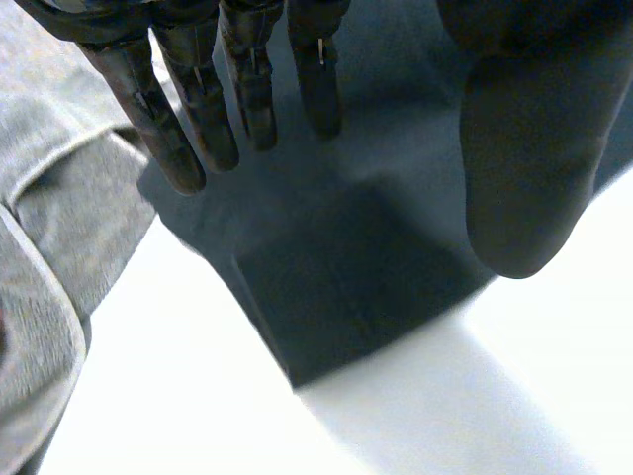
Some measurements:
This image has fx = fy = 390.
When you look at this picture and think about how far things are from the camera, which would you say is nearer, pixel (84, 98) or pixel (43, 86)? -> pixel (84, 98)
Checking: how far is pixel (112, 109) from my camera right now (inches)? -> 14.9
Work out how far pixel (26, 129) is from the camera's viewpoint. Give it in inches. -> 13.4
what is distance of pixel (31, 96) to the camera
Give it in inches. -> 14.2
